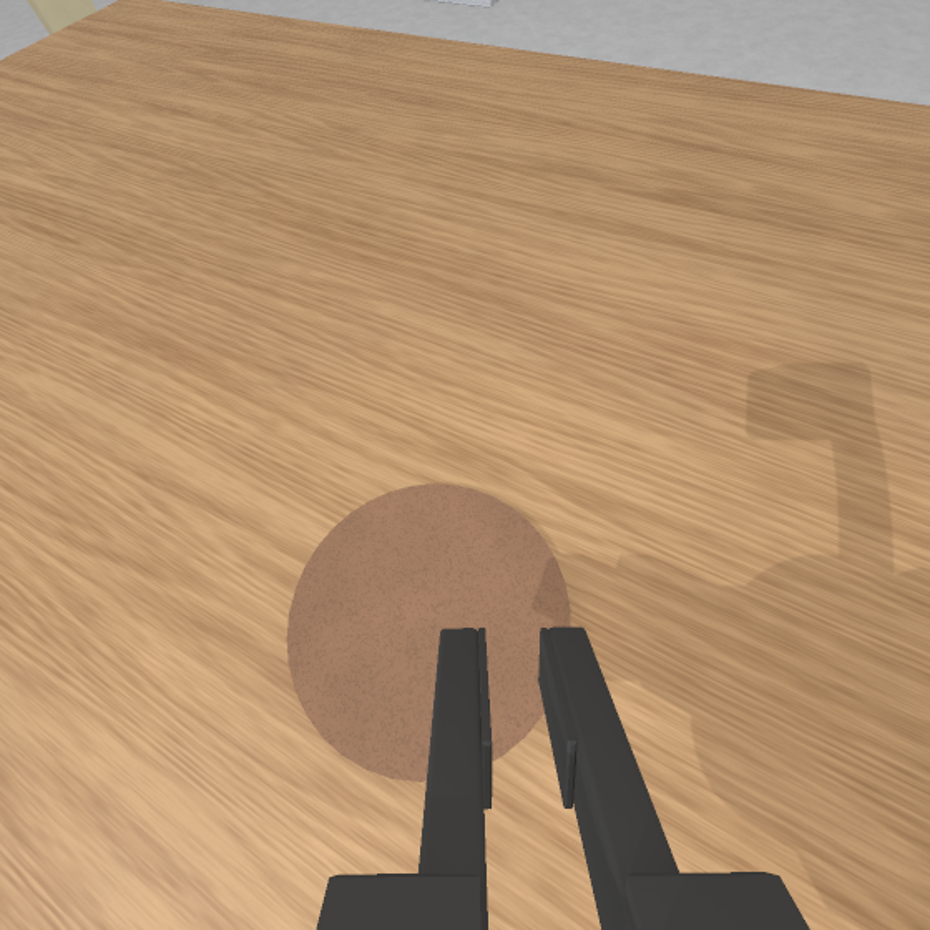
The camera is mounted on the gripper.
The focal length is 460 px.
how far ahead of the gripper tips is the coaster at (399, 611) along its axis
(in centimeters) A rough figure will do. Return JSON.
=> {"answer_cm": 5}
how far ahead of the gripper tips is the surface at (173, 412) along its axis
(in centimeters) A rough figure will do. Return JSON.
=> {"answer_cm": 13}
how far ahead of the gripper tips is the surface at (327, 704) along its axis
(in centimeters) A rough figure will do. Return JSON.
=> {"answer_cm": 3}
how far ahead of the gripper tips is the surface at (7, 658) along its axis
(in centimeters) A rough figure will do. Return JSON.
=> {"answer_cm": 5}
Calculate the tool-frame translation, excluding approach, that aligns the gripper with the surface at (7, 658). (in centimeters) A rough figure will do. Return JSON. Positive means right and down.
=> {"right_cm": -18, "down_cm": 4}
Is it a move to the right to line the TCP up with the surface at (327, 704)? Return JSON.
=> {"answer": false}
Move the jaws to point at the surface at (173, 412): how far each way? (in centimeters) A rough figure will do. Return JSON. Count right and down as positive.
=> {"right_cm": -16, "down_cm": -4}
